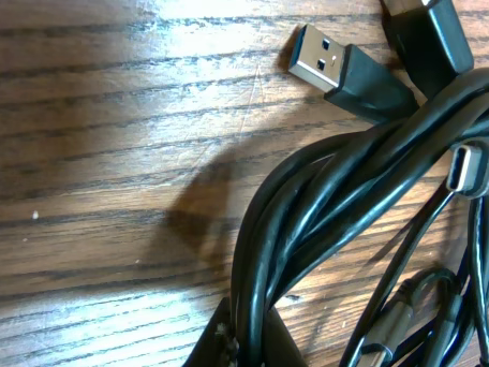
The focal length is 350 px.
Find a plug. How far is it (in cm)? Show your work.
Pixel: (361, 87)
Edge pixels: (334, 103), (368, 56)
Span in pixels = √((368 − 334)² + (103 − 56)²) = 58 px
True span ≈ 1.5 cm
Depth = focal length × true span ÷ span in pixels = 350 × 1.5 ÷ 58 = 9.1 cm
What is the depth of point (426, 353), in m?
0.14
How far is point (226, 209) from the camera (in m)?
0.10
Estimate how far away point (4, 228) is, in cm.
7.4
